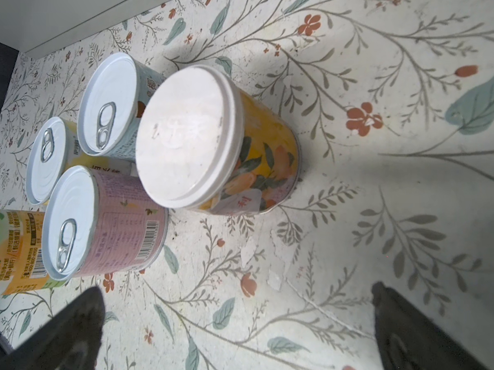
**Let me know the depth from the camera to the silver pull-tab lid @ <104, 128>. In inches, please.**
Approx. 7.8 in

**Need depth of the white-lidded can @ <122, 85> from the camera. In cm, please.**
Approx. 19.7 cm

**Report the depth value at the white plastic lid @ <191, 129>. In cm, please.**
Approx. 12.2 cm

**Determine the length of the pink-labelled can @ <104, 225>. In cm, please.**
Approx. 9.7 cm

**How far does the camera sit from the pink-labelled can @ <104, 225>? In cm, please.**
Approx. 18.2 cm

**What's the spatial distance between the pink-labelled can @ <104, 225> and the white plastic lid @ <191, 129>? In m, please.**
Approx. 0.107 m

